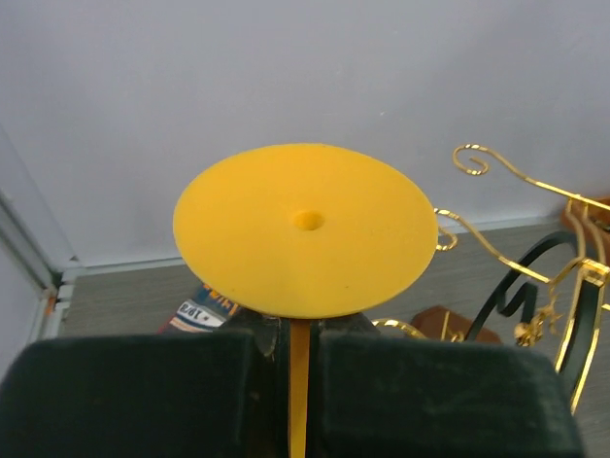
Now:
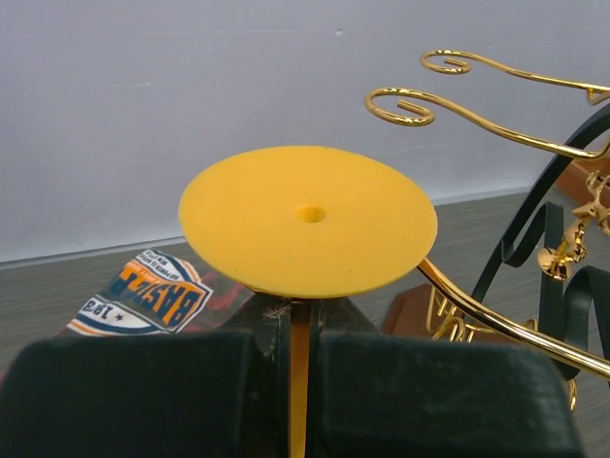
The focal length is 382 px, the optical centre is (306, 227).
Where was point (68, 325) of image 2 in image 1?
[171, 322]
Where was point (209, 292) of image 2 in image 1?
hidden
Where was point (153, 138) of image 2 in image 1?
hidden
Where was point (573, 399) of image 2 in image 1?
on the gripper
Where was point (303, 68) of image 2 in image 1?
[352, 137]
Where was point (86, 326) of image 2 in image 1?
[184, 323]
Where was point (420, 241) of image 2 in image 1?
moved
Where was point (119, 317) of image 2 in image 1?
[206, 318]
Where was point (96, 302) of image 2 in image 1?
[189, 305]
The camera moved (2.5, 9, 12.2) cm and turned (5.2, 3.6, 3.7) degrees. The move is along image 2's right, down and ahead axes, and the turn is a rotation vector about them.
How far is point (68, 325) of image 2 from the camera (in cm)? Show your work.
In image 1: (171, 322)
Lens distortion: small
Without the rotation = (171, 322) rotated by (-5.2, -3.6, -3.7) degrees = (147, 373)
Disparity in x = 147 - 68 = 79 px
Pixels from centre = 147 - 306 = -159 px
Depth = (focal length × move right - pixels from centre × move ahead) / disparity = (382 × 2.5 - (-159) × 12.2) / 79 = (955 - (-1939.8)) / 79 = 2894.8 / 79 = 36.6 cm
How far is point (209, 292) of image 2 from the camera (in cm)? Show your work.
In image 1: hidden, so can't triangulate
Estimated depth ≈ 39.4 cm
